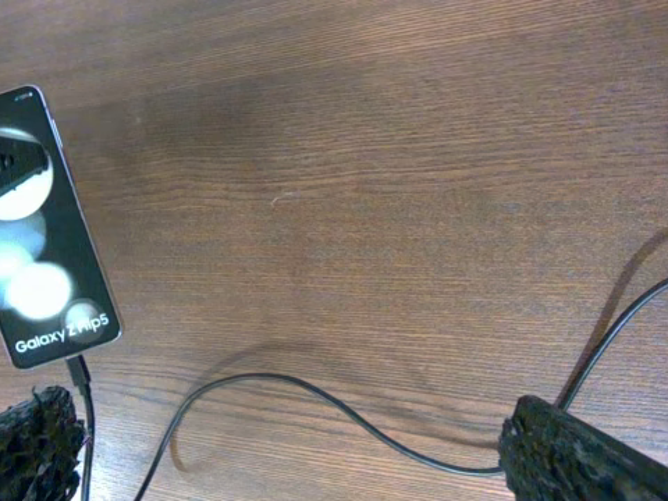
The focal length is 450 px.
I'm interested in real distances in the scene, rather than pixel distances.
Prompt: How far off is pixel (156, 439) from pixel (375, 227)? Round it.
Response: 25 centimetres

Prompt: Distance of pixel (347, 479) from the lens? Round it.
Response: 32 centimetres

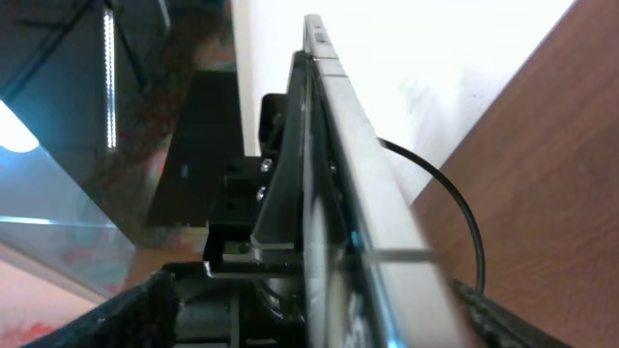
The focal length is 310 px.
Prompt: How far off is pixel (349, 32) from pixel (382, 116)? Round it.
Response: 16 centimetres

Prompt: Distance of pixel (476, 75) from the lens? Round it.
Response: 44 centimetres

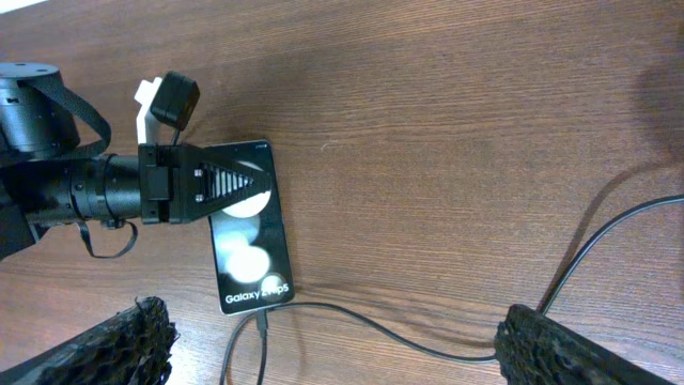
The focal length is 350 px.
Prompt: How far off is pixel (20, 154) from pixel (266, 353)? Round it.
Response: 27 centimetres

Prompt: Distance of pixel (497, 312) from the lens? Round it.
Response: 28 centimetres

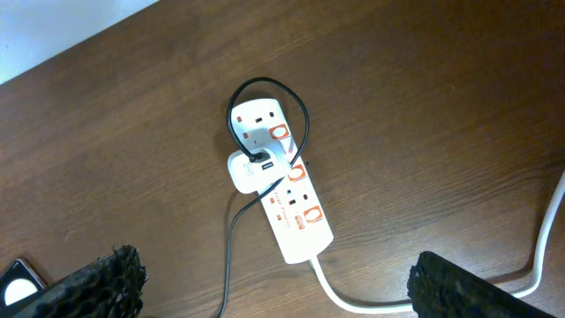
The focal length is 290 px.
Prompt: How far off is pixel (30, 217) from pixel (254, 30)? Round it.
Response: 43 centimetres

Prompt: Distance of pixel (527, 113) from the lens? Round it.
Response: 34 centimetres

